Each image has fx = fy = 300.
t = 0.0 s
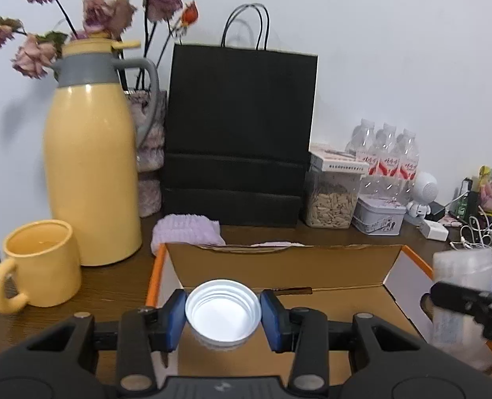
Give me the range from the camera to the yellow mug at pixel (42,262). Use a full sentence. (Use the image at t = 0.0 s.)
The camera is separated from the yellow mug at pixel (42,262) by 10.2 in.
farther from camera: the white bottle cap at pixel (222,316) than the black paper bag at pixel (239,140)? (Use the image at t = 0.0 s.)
No.
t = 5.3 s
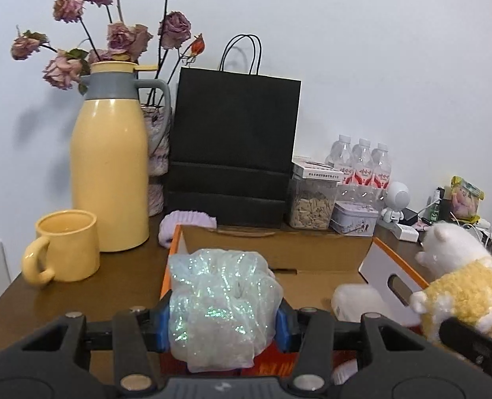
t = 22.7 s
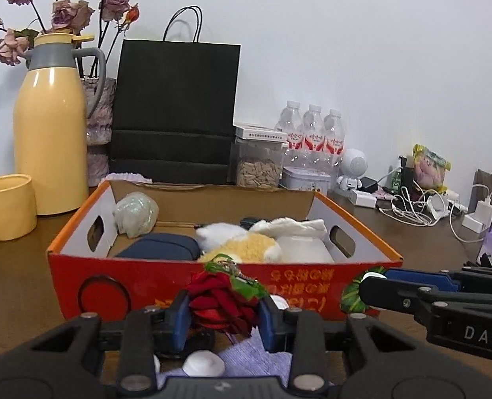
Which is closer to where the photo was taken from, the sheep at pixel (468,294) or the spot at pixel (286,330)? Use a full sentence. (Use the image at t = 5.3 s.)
Of the sheep at pixel (468,294) and the spot at pixel (286,330), the shallower in depth is the spot at pixel (286,330).
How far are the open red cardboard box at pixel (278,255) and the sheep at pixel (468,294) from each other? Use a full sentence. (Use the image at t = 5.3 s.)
The actual distance between the open red cardboard box at pixel (278,255) and the sheep at pixel (468,294) is close to 12.8 in.
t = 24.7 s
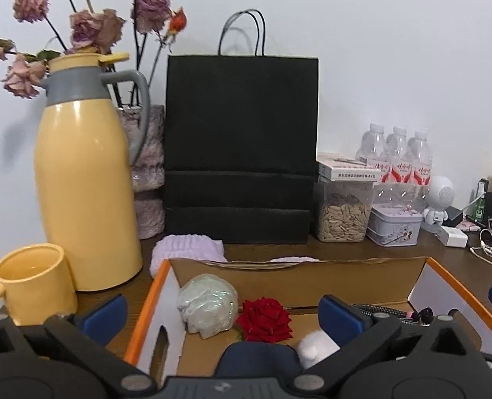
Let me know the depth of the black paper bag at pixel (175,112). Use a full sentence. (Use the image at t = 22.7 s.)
The scene depth at the black paper bag at pixel (175,112) is 22.6 in.
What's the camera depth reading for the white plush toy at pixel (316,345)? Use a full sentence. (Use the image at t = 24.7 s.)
In camera coordinates, the white plush toy at pixel (316,345) has a depth of 8.5 in.
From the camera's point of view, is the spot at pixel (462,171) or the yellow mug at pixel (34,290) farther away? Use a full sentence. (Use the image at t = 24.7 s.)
Between the spot at pixel (462,171) and the yellow mug at pixel (34,290), the one that lies farther from the camera is the spot at pixel (462,171).
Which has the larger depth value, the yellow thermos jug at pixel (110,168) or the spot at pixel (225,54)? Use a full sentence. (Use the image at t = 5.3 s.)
For the yellow thermos jug at pixel (110,168) versus the spot at pixel (225,54), the deeper object is the spot at pixel (225,54).
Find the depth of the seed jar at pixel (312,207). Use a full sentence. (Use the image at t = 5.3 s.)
The range from the camera to the seed jar at pixel (312,207) is 25.5 in.
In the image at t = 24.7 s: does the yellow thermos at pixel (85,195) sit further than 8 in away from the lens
Yes.
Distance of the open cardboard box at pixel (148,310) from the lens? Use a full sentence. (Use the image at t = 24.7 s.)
The camera sees the open cardboard box at pixel (148,310) at a depth of 8.5 in.
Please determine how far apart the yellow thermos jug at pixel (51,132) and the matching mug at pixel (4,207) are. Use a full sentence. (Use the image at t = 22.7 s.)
The matching mug at pixel (4,207) lies at a distance from the yellow thermos jug at pixel (51,132) of about 5.6 in.
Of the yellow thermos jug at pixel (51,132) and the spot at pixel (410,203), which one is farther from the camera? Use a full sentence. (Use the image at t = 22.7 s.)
Comparing the spot at pixel (410,203) with the yellow thermos jug at pixel (51,132), the object at greater depth is the spot at pixel (410,203).
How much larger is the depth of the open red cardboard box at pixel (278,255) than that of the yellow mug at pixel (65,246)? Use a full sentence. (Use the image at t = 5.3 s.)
Relative to the yellow mug at pixel (65,246), the open red cardboard box at pixel (278,255) is further back by 4.7 in.
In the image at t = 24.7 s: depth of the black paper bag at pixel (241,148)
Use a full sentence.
The distance between the lens and the black paper bag at pixel (241,148) is 18.8 in.
